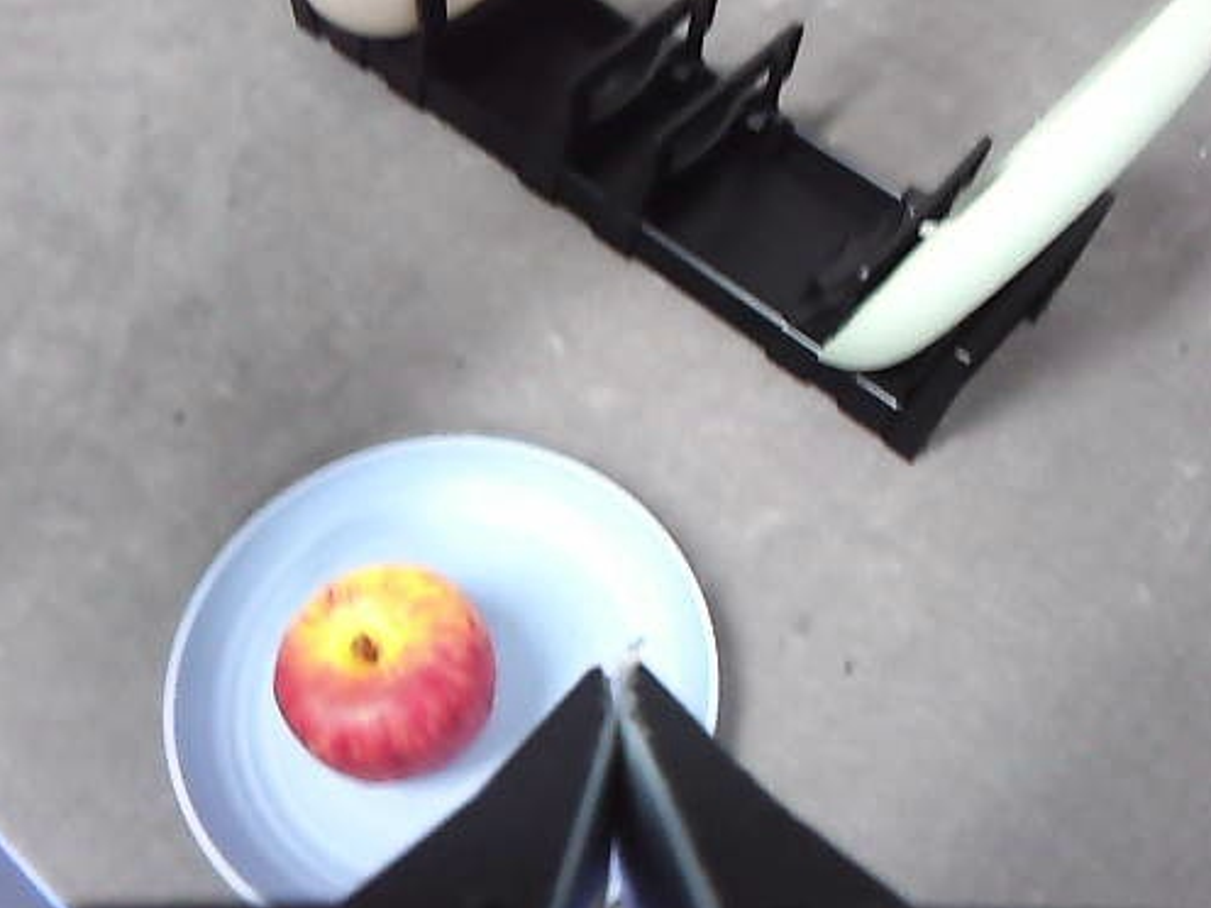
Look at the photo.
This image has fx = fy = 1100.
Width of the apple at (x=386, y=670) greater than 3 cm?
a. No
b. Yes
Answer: b. Yes
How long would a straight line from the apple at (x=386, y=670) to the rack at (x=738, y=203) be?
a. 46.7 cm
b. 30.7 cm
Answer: b. 30.7 cm
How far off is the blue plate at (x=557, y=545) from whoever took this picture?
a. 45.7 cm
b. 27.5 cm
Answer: a. 45.7 cm
